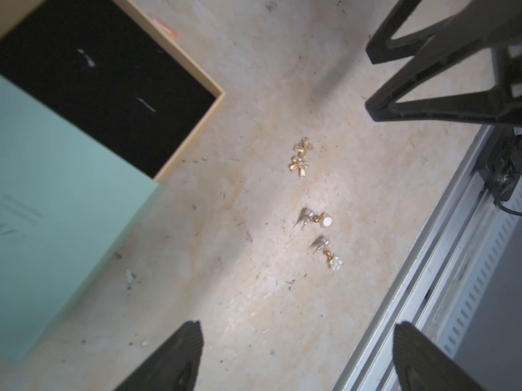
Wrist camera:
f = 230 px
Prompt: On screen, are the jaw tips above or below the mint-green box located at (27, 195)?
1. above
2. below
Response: 2. below

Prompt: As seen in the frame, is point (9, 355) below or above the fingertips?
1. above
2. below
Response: 2. below

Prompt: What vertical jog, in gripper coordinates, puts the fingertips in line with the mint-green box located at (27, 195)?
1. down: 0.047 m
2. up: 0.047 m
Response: 2. up: 0.047 m

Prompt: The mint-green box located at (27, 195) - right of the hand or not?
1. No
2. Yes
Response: 1. No

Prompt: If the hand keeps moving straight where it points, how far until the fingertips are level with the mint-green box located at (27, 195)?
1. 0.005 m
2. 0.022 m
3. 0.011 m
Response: 2. 0.022 m

